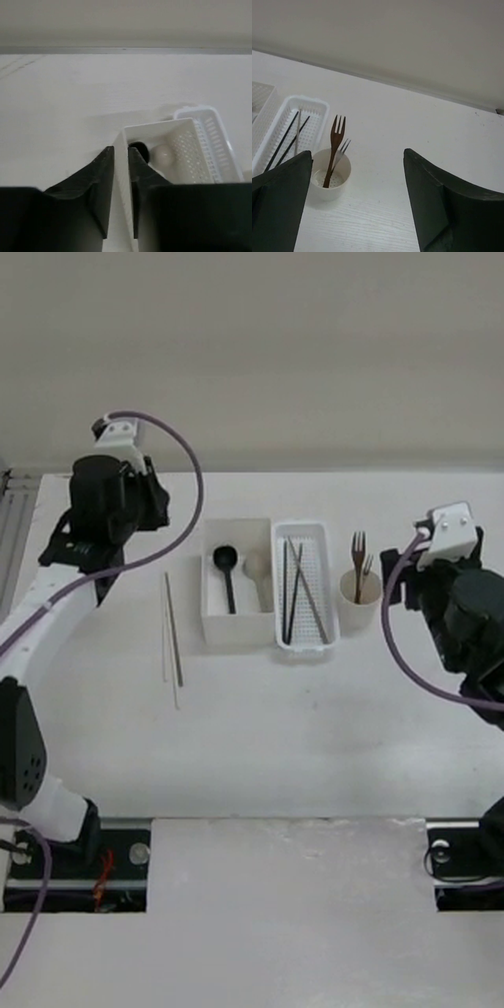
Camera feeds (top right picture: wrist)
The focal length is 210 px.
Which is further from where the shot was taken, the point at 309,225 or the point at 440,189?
the point at 309,225

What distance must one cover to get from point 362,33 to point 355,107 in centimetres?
19.6

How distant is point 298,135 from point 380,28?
334 millimetres

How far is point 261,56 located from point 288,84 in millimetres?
143

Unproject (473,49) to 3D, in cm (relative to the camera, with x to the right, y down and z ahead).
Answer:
(24.3, -19.6, 54.3)

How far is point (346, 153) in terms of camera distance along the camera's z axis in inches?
18.23

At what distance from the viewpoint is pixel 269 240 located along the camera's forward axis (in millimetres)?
81

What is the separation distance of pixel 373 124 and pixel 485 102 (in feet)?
1.290

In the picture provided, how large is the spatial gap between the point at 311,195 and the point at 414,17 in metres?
0.458

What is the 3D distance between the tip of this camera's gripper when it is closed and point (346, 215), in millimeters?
284

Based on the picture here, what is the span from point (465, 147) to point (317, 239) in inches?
16.30

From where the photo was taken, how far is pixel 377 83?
618 mm

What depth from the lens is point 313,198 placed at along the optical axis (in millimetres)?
389

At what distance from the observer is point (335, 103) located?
1.767 feet

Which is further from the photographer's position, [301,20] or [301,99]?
[301,20]

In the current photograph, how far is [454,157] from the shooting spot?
1.717ft

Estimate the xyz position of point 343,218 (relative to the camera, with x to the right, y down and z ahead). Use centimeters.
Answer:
(-6.5, 17.3, 38.1)

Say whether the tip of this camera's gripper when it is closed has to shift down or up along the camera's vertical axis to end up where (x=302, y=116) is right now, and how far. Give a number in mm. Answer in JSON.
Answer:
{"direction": "up", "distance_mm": 42}

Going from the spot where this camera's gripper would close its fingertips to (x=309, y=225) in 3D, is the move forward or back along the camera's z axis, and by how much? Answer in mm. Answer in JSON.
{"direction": "forward", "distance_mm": 213}

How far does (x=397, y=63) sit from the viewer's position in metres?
0.609

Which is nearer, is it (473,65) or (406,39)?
(406,39)

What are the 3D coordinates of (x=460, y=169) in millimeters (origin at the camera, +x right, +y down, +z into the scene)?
(196, 105, 506)

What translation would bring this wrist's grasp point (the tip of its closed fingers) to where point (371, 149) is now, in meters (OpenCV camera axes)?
(-0.001, 0.035, 0.334)

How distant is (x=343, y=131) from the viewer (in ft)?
1.194

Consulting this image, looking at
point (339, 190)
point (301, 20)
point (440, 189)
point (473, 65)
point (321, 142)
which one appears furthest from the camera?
point (473, 65)

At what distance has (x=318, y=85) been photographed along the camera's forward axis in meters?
0.563

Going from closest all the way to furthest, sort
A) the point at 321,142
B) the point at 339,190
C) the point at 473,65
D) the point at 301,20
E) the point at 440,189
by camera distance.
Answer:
1. the point at 440,189
2. the point at 339,190
3. the point at 321,142
4. the point at 301,20
5. the point at 473,65
